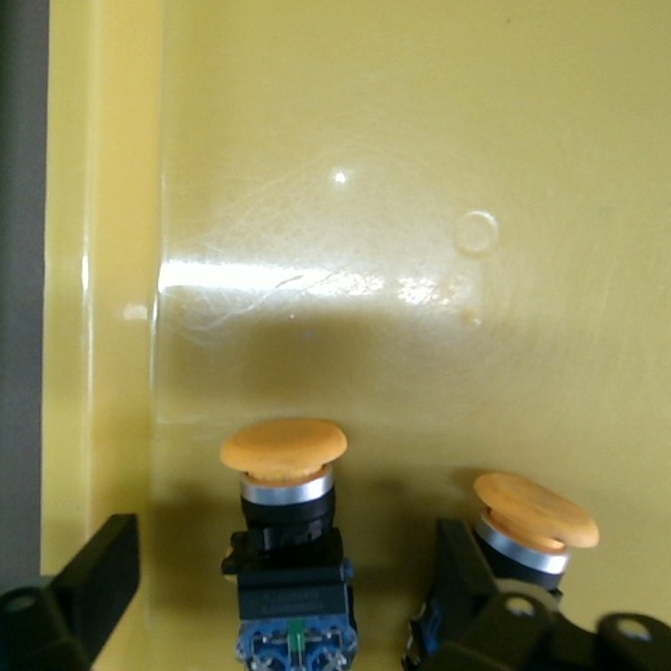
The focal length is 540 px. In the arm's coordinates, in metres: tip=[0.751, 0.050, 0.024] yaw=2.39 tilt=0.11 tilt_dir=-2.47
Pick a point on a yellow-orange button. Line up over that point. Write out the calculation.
Yellow-orange button: at (285, 526)
Going straight down, the gripper lands at: (292, 534)
Offset right in the image ≈ -0.002 m
Offset up in the image ≈ 0.004 m
Image right, in the arm's axes = (cos(yaw), sin(yaw)) = (cos(2.39), sin(2.39)) = (-0.731, 0.683)
Image up, in the arm's axes = (-sin(yaw), cos(yaw)) = (-0.683, -0.731)
Move = offset right · image right + offset up · image up = -0.002 · (-0.731, 0.683) + 0.004 · (-0.683, -0.731) = (-0.001, -0.004) m
Goal = tip + move = (0.751, 0.050) + (-0.001, -0.004) = (0.750, 0.046) m
Length of the move = √((-0.001)² + (-0.004)²) = 0.004 m
Lined up already (within 0.02 m)? 0.004 < 0.02, so yes
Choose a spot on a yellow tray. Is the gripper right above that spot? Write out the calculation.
Yellow tray: at (436, 211)
Going straight down, the gripper lands at: (292, 534)
Offset right in the image ≈ 0.049 m
Offset up in the image ≈ 0.102 m
Image right, in the arm's axes = (cos(yaw), sin(yaw)) = (cos(2.39), sin(2.39)) = (-0.731, 0.683)
Image up, in the arm's axes = (-sin(yaw), cos(yaw)) = (-0.683, -0.731)
Move = offset right · image right + offset up · image up = 0.049 · (-0.731, 0.683) + 0.102 · (-0.683, -0.731) = (-0.105, -0.041) m
Goal = tip + move = (0.751, 0.050) + (-0.105, -0.041) = (0.646, 0.009) m
Length of the move = √((-0.105)² + (-0.041)²) = 0.113 m
Lined up (within 0.02 m)? 0.113 ≥ 0.02, so no
